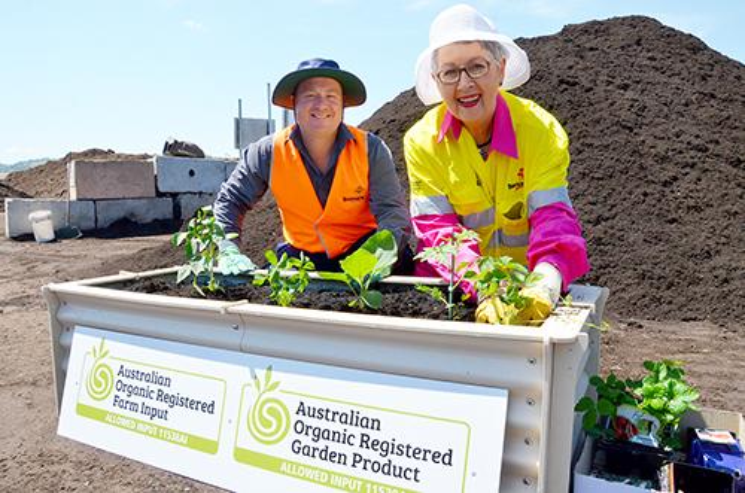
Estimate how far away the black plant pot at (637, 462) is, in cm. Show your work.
Endpoints: (594, 449), (669, 460)
Real span ≈ 19.7 cm
Apparent span = √((669 - 594)² + (460 - 449)²) = 76 px
Focal length ≈ 620 px
Distance = focal length × real span / apparent span = 620 × 19.7 / 76 = 160.7 cm
